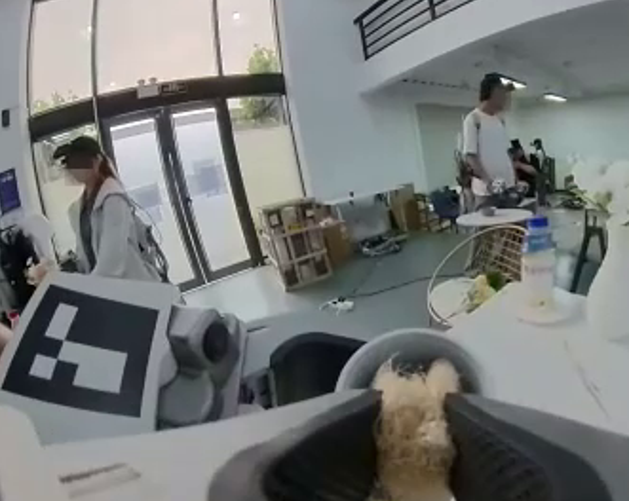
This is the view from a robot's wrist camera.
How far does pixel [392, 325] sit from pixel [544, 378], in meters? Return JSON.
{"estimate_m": 1.67}
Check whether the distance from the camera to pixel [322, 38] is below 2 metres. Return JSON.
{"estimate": false}
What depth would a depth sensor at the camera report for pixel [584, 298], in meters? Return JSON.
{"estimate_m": 0.40}
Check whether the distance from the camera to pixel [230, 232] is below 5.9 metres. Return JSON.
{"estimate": true}
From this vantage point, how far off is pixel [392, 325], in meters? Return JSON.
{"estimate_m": 1.92}
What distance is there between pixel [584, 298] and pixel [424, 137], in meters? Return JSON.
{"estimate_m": 4.74}
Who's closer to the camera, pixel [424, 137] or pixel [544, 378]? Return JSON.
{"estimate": "pixel [544, 378]"}
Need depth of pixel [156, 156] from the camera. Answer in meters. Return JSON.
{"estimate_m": 3.73}
